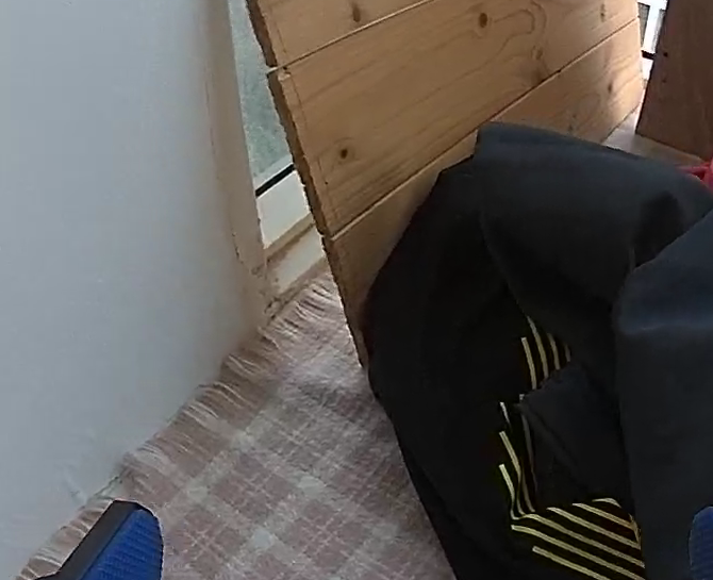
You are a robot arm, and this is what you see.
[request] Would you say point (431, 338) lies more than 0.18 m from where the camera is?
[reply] yes
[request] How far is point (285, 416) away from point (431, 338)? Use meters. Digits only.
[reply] 0.092
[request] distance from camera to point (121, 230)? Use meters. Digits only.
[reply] 0.269
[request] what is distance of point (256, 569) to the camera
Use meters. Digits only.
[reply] 0.279
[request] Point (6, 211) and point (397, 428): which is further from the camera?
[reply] point (397, 428)
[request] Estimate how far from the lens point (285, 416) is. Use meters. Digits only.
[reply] 0.341
